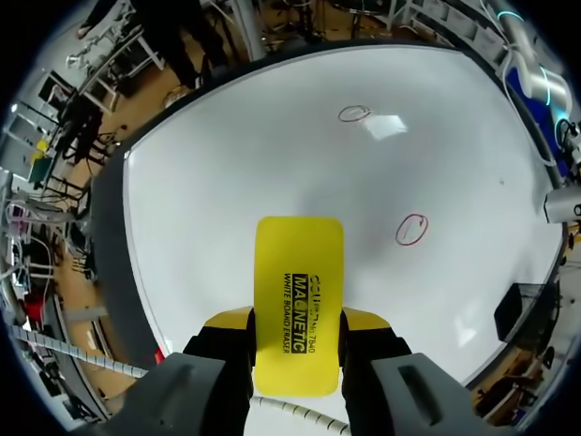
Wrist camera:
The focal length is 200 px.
Q: Depth comparison between the spot at column 242, row 226 and the spot at column 148, row 179: which is farther?
A: spot at column 148, row 179
Q: Distance between the spot at column 242, row 226 and the spot at column 419, row 338 please
I need it in cm. Digits only.
A: 23.4
Q: Which of the spot at column 259, row 110 or the spot at column 419, row 338 is the shorter distance from the camera?
A: spot at column 419, row 338
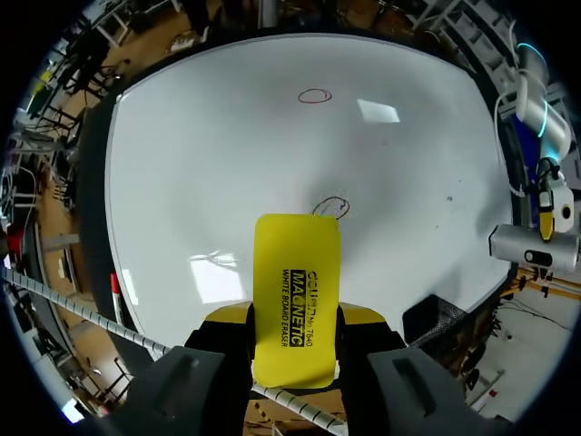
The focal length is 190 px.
Q: Depth comparison between the spot at column 310, row 317 and the spot at column 145, row 215: which is farther?
A: spot at column 145, row 215
Q: Distance between the spot at column 310, row 317 and the spot at column 323, row 236 please
I need it in cm. Digits only.
A: 4.3
Q: Which of the spot at column 312, row 84 or the spot at column 297, row 361 is the shorter distance from the camera?
A: spot at column 297, row 361
